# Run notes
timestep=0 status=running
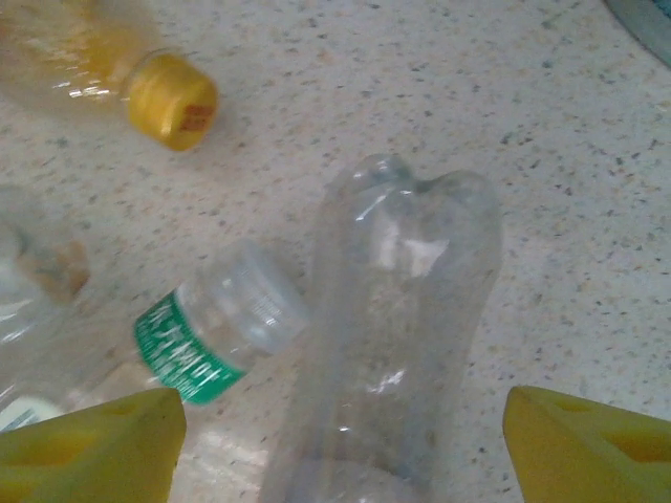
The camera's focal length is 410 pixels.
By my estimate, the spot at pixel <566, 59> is 17 cm from the camera.
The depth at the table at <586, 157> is 17 cm.
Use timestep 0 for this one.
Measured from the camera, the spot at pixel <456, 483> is 17 cm away.
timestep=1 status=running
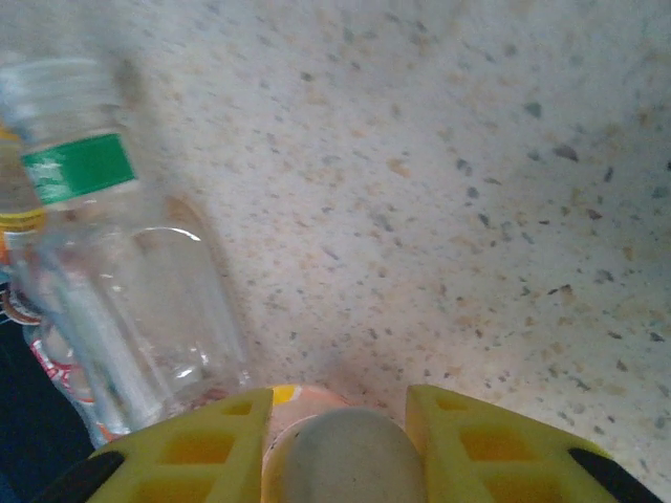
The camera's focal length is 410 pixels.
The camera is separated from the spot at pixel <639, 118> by 6 cm.
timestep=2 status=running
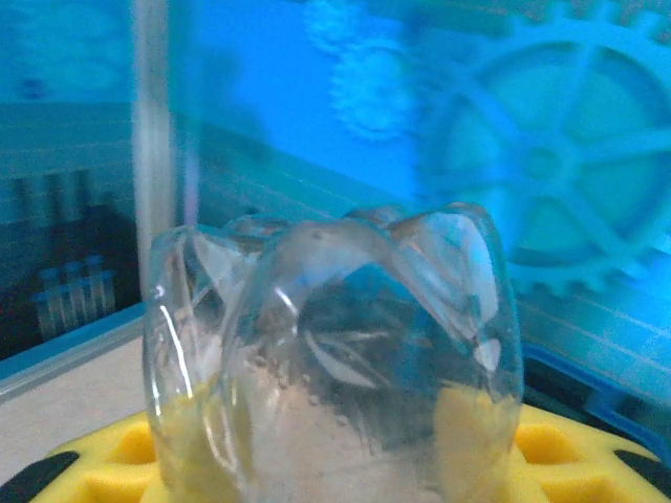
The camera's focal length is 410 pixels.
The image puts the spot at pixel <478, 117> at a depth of 44 cm.
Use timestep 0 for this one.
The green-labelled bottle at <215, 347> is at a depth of 13 cm.
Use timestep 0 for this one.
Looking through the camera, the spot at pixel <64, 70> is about 14 cm away.
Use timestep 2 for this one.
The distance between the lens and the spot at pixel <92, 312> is 79 cm.
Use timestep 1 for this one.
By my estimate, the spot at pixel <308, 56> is 10 cm from the camera.
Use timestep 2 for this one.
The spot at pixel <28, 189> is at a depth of 61 cm.
